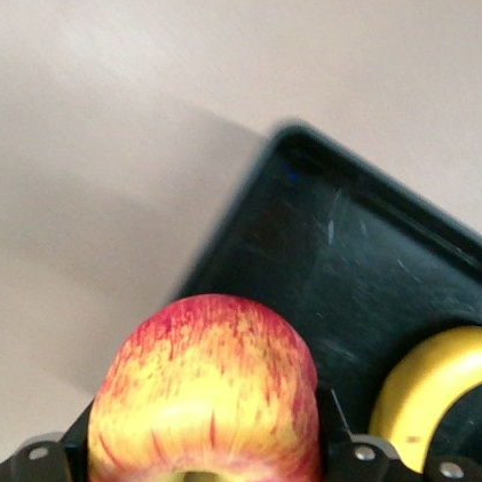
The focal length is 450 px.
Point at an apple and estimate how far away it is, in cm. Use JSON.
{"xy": [204, 398], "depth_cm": 10.5}
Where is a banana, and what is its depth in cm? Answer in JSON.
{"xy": [435, 386], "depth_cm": 29.5}
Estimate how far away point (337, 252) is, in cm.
32.2
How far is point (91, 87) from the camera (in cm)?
31.9
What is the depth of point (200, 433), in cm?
10.3
